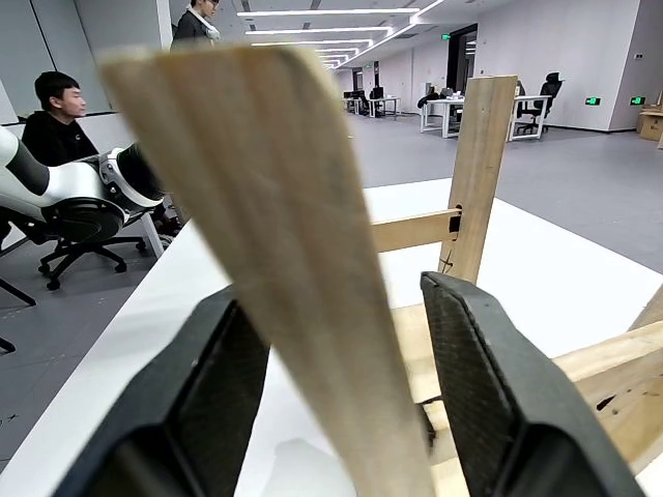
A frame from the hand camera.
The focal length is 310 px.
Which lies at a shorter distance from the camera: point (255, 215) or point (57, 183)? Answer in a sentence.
From the camera's viewpoint, the closer of point (255, 215) and point (57, 183) is point (255, 215).

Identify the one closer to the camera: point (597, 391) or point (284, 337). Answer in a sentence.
Between point (284, 337) and point (597, 391), the nearer to the camera turns out to be point (284, 337).

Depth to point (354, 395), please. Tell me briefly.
From the lens, point (354, 395) is about 0.085 metres away.

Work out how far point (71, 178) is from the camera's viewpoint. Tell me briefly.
The scene depth at point (71, 178) is 0.319 metres.

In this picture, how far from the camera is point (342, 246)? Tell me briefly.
From the lens, point (342, 246) is about 0.066 metres away.

